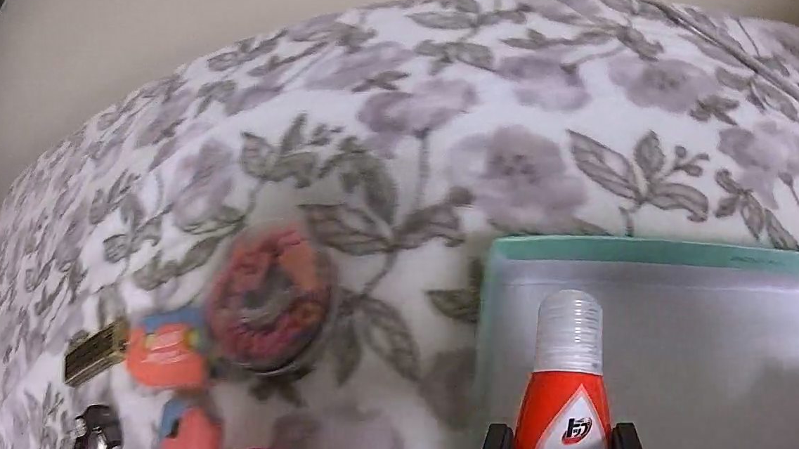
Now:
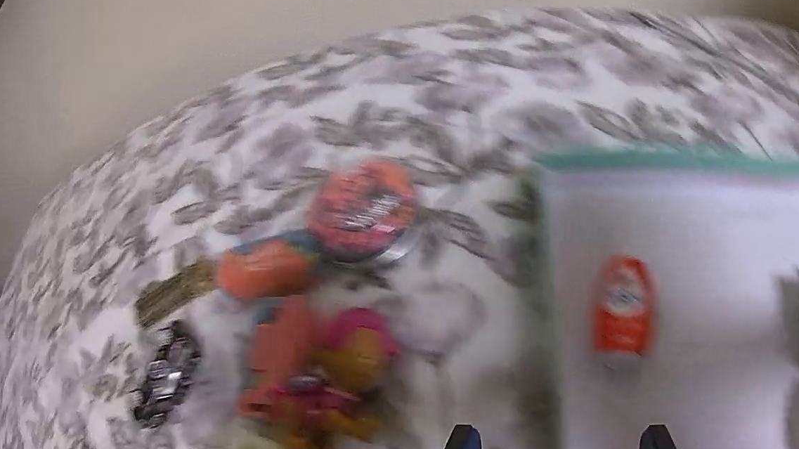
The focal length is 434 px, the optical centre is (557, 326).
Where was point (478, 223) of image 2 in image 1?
[408, 322]
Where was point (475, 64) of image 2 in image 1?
[443, 64]
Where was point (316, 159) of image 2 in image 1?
[236, 196]
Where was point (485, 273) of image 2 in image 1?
[410, 401]
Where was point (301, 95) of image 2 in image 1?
[241, 97]
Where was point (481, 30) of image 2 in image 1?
[460, 15]
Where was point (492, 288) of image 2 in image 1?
[417, 425]
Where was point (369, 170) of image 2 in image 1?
[274, 242]
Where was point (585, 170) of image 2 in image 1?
[558, 260]
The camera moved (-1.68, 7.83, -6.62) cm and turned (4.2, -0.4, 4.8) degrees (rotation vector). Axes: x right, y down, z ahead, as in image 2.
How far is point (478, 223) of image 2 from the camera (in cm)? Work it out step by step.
Match in image 1: (408, 322)
Lens distortion: small
Corrected for the turn = (408, 322) rotated by (-4.2, 0.4, -4.8) degrees = (412, 366)
Shift in y = 366 - 223 = 143 px
Pixels from centre = 366 - 326 = 40 px
Depth = (focal length · move down - pixels from centre · move ahead) / shift = (434 · 7.83 - 40 · (-6.62)) / 143 = (3398.22 - (-264.8)) / 143 = 3663.02 / 143 = 25.6 cm
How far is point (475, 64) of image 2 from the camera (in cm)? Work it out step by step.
Match in image 1: (443, 64)
Lens distortion: too large to triangulate
Estimated depth ≈ 31.9 cm
